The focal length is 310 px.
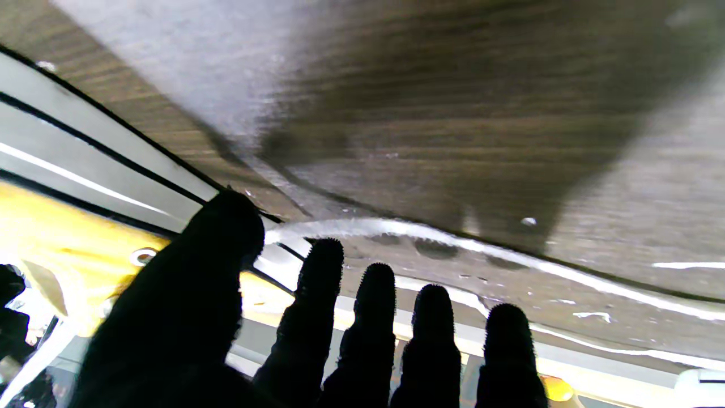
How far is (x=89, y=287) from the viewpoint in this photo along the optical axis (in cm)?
12.7

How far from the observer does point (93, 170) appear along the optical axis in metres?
0.104

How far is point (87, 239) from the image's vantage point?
115mm

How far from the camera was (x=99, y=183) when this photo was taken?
10.6cm

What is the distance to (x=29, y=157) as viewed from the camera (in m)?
0.093

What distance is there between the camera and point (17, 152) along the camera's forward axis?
9.1 cm

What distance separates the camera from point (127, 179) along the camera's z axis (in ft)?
0.364

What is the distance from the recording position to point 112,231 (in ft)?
0.380

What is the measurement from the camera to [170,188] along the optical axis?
122mm
